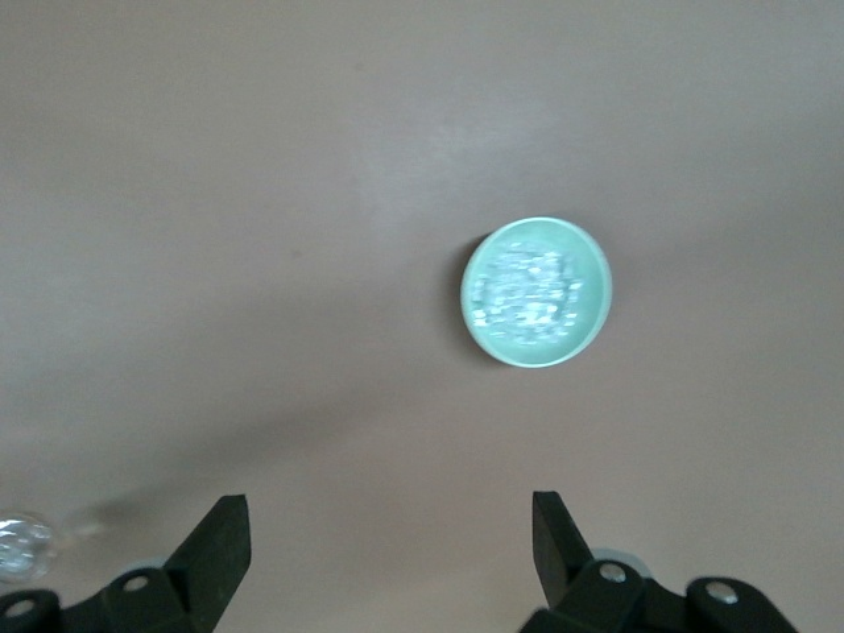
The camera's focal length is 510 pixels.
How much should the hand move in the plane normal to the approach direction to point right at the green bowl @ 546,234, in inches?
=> 5.0 inches to the right / 4.0 inches up
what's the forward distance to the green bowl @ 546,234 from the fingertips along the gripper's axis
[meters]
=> approximately 0.321 meters
